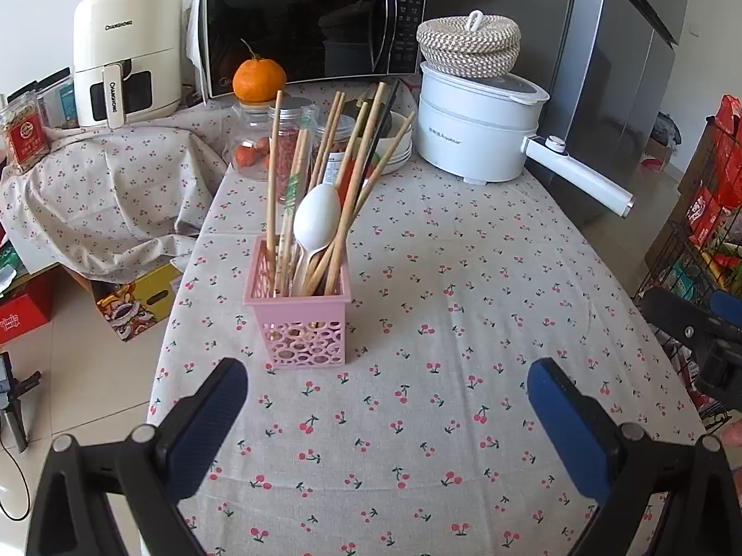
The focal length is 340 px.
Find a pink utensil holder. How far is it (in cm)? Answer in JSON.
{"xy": [302, 331], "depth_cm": 25.2}
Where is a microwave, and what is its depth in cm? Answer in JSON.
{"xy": [329, 19], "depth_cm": 49.6}
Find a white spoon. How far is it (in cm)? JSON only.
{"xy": [317, 218], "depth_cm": 24.9}
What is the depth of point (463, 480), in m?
0.225
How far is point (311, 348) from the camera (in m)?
0.270
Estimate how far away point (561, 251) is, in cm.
45.5
